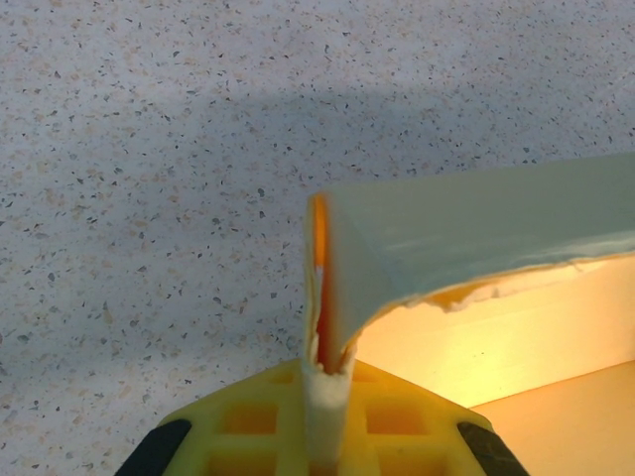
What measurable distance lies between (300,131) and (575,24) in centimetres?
24.4

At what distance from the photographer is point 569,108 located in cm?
26.2

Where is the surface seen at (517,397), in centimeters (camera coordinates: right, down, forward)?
(8.9, 7.1, 17.0)

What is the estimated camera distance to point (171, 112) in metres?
0.197

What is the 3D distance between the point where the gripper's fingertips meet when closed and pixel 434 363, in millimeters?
73

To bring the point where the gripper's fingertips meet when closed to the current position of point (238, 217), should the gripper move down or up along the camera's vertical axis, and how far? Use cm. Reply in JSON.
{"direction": "up", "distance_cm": 4.4}

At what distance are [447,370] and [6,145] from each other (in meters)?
0.218

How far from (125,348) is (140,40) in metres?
0.160

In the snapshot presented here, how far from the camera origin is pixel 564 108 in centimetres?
26.0

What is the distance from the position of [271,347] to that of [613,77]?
1.018 ft

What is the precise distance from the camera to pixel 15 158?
6.86 inches

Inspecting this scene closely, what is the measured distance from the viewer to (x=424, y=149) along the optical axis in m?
0.225

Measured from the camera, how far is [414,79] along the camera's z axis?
239 millimetres

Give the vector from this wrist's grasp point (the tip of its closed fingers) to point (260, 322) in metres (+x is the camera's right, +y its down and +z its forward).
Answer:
(-0.027, 0.005, 0.084)

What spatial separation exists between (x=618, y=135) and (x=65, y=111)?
34.0 centimetres

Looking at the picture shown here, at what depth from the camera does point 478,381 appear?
16.1 centimetres

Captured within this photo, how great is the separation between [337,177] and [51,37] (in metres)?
0.163

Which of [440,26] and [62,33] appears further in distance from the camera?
[440,26]

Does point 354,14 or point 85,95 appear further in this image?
point 354,14

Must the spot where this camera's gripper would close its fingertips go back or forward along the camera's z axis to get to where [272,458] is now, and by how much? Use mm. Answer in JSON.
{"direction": "back", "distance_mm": 36}

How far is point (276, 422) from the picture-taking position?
0.067 meters

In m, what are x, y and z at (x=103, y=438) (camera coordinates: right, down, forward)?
(-0.084, 0.080, 0.151)

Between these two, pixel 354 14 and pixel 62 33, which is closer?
pixel 62 33

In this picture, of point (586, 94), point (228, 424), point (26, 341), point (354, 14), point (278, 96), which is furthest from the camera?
point (586, 94)

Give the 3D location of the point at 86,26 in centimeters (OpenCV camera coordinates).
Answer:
(-12.1, -11.1, 20.1)

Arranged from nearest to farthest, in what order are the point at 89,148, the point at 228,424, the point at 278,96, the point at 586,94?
the point at 228,424, the point at 89,148, the point at 278,96, the point at 586,94

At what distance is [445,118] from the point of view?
235 mm
